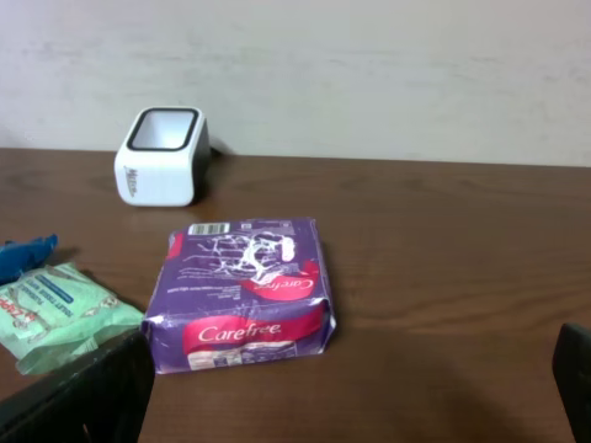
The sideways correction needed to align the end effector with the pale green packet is 8.4in left.
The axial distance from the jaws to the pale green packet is 6.2in.
